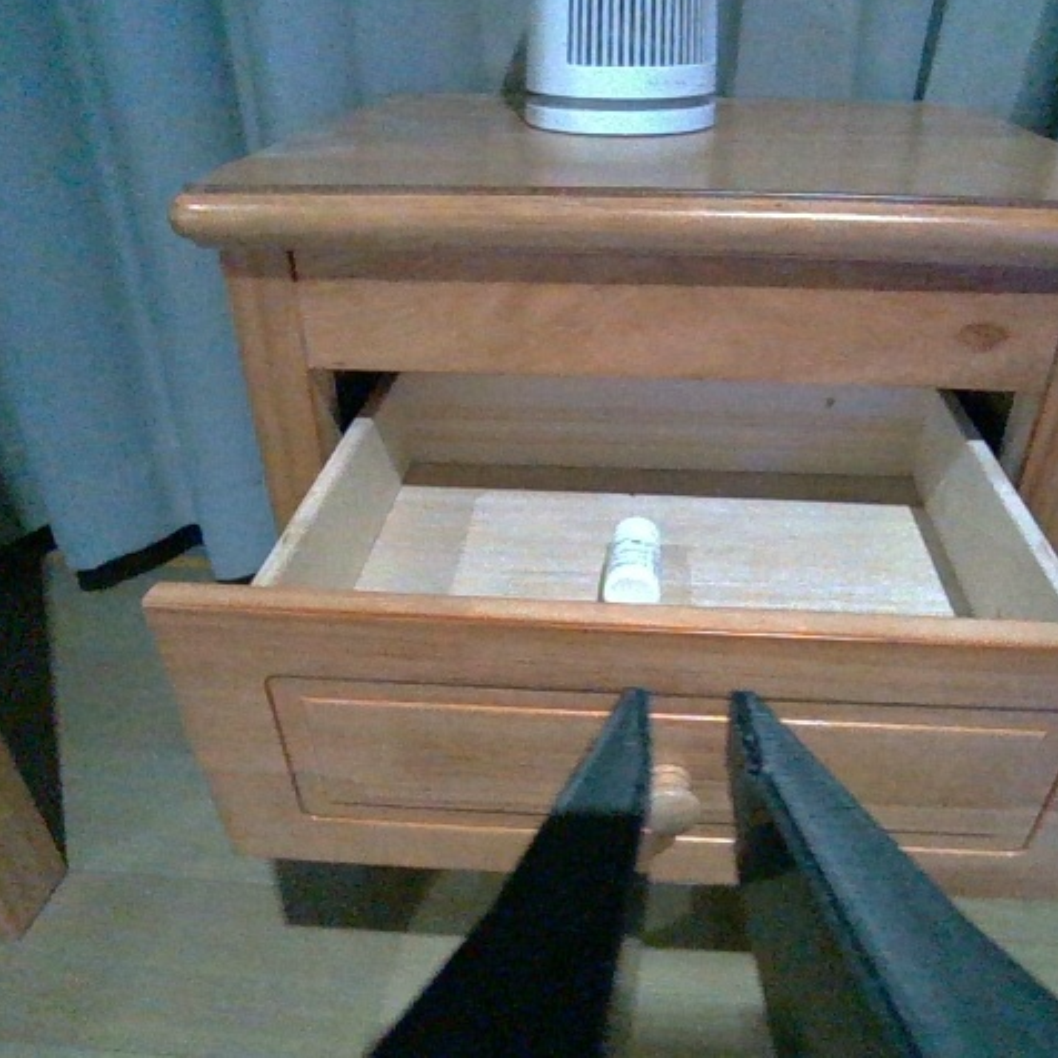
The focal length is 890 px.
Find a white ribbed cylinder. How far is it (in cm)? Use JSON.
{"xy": [623, 58], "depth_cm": 51.4}
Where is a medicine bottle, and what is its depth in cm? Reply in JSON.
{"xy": [630, 561], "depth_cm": 42.2}
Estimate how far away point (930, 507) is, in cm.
50.7
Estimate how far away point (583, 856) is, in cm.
7.2
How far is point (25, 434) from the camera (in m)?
0.798
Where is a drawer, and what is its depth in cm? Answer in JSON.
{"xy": [338, 636], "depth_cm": 29.1}
